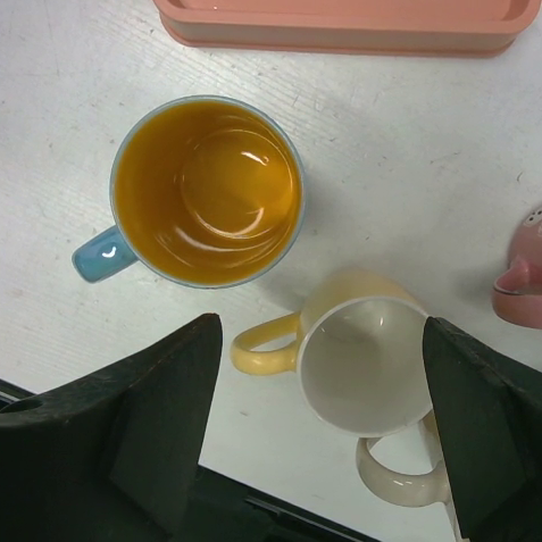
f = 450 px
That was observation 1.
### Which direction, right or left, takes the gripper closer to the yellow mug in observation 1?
right

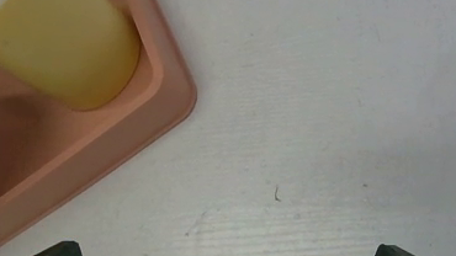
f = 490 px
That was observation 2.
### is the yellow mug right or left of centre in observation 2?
left

